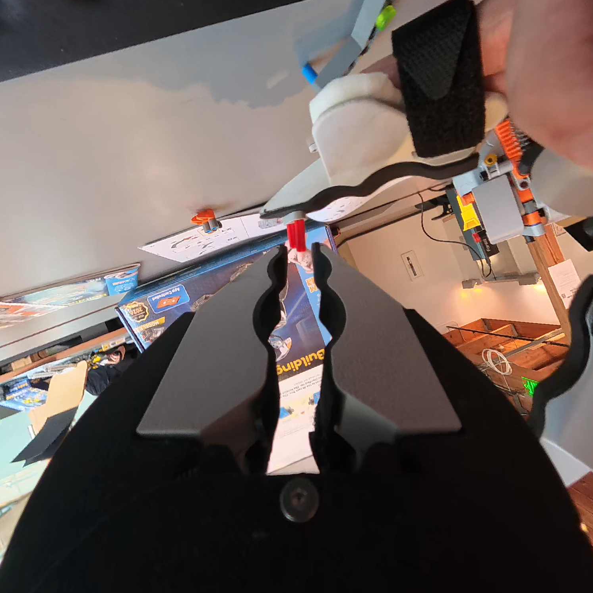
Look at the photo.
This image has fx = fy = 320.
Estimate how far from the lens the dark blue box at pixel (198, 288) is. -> I'd estimate 45.5 cm.
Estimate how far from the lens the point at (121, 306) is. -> I'd estimate 44.7 cm.
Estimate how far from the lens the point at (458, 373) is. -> I'd estimate 7.6 cm.
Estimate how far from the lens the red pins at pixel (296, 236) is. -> I'd estimate 14.7 cm.
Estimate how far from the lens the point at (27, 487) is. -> I'd estimate 410.0 cm.
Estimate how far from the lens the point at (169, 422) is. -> I'd estimate 6.8 cm.
